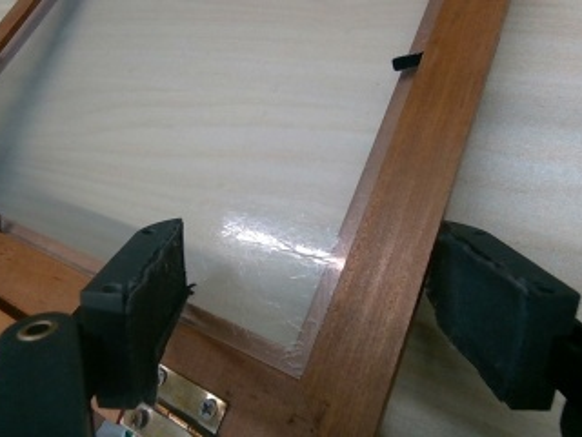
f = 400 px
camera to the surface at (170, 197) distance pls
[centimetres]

17.1

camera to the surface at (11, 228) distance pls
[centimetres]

14.0

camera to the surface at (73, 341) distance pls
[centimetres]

5.9

